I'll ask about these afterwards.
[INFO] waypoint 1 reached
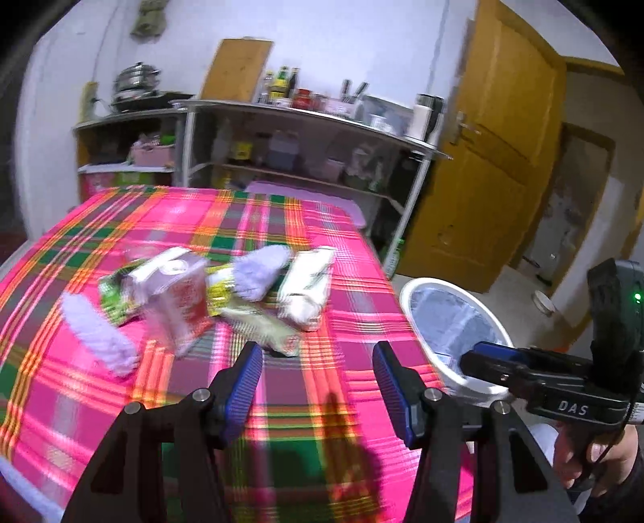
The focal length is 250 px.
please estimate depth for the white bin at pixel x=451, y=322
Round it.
Approx. 0.44 metres.
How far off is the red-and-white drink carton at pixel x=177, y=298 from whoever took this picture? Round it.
Approx. 0.15 metres.
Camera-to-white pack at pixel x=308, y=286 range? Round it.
Approx. 0.24 metres.
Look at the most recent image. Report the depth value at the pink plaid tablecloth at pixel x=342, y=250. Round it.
Approx. 0.38 metres.
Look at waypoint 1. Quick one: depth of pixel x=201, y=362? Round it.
Approx. 0.17 metres.
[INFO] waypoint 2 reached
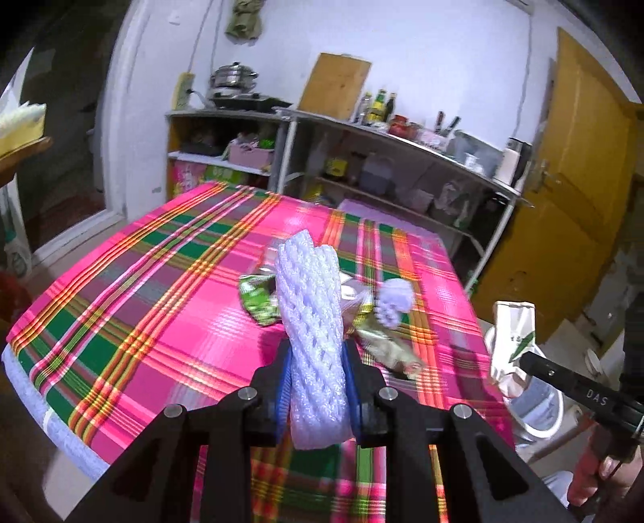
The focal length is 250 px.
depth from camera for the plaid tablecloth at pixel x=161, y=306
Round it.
Approx. 0.22 metres.
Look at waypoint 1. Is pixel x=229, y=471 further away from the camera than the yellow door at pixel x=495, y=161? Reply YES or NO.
NO.
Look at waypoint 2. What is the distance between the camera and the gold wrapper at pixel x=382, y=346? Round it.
Approx. 0.23 metres.
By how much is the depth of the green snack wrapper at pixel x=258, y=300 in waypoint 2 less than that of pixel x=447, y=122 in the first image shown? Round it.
0.67 metres.
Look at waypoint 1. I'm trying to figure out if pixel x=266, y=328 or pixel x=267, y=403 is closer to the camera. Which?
Pixel x=267, y=403.
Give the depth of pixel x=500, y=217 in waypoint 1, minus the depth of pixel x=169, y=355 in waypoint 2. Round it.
0.98 metres.
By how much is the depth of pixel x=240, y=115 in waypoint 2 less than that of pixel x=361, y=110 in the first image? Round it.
0.19 metres.
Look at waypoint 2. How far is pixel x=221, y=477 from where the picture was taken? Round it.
Approx. 0.04 metres.
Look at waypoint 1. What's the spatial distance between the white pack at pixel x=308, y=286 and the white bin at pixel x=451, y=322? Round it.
Approx. 0.35 metres.
